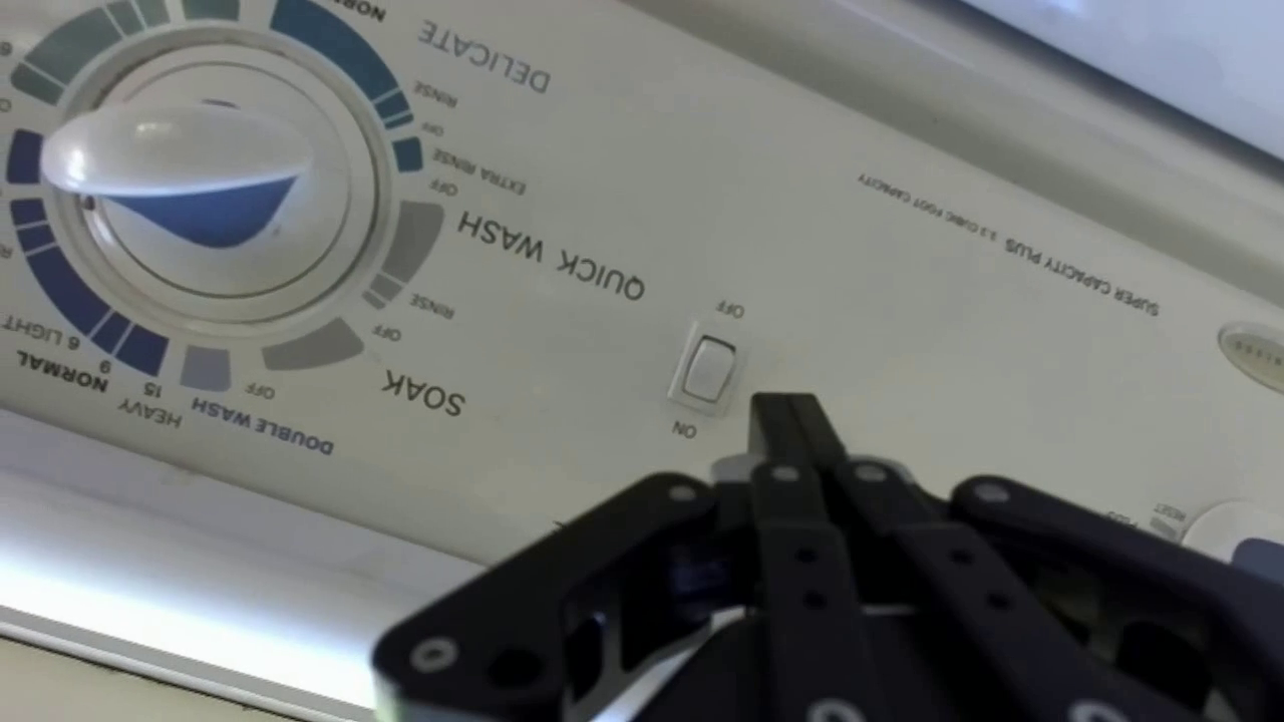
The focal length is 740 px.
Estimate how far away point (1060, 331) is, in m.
0.206
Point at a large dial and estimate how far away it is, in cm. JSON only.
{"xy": [216, 181], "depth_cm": 14.1}
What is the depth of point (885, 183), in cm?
19.8
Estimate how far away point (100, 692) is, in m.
0.354
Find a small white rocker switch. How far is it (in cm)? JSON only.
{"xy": [708, 369], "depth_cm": 18.7}
